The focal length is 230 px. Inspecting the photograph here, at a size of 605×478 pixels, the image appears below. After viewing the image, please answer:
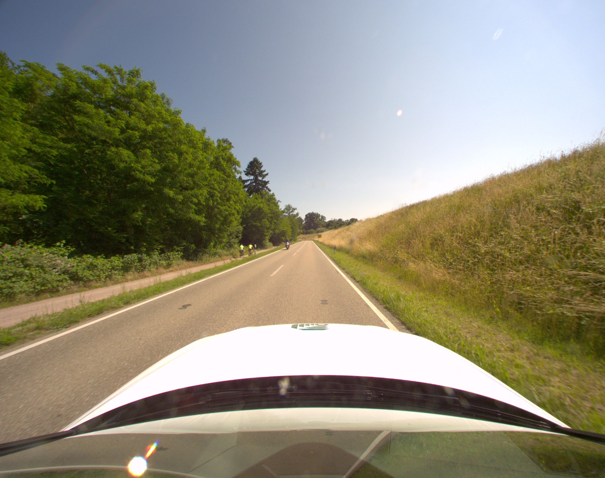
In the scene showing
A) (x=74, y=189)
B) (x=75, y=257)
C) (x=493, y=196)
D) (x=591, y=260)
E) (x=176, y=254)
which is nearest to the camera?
(x=591, y=260)

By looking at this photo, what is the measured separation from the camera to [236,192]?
2184 cm

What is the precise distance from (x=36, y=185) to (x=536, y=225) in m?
18.3

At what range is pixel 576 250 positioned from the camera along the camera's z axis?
13.6ft

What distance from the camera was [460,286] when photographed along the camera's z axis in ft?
17.3

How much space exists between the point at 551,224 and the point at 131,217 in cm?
1760

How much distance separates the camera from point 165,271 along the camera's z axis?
15.2m

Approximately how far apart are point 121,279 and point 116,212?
4.43m

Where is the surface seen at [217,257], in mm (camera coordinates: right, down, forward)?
(-9654, 2131, 24569)

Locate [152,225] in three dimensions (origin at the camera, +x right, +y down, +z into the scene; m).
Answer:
(-10.16, -0.79, 14.91)

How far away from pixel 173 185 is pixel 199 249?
8403 millimetres

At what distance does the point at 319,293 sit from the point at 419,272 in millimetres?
3493

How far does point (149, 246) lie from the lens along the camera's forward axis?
14.7m

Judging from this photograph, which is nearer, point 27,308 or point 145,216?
point 27,308

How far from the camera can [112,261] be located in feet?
39.3

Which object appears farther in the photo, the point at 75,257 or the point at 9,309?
the point at 75,257

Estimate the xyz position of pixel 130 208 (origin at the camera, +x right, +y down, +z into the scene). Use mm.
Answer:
(-10685, -1732, 13707)

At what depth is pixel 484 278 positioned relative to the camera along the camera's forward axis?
534 centimetres

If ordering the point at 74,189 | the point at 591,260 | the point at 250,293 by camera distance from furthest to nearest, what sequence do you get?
the point at 74,189 > the point at 250,293 > the point at 591,260

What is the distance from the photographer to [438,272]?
6783mm

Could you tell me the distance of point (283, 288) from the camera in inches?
270

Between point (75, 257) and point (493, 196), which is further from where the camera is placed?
point (75, 257)

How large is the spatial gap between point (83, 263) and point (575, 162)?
65.4ft
